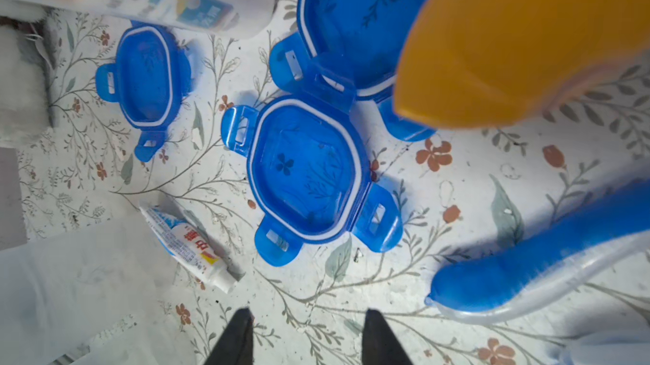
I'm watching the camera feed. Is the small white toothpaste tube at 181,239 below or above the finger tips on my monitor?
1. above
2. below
1
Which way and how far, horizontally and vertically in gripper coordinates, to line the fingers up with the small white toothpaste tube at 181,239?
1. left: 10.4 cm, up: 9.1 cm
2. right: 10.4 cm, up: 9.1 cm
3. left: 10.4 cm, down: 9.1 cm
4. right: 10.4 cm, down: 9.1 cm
3
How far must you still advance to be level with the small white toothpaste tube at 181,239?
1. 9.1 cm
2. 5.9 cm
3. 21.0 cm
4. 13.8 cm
4
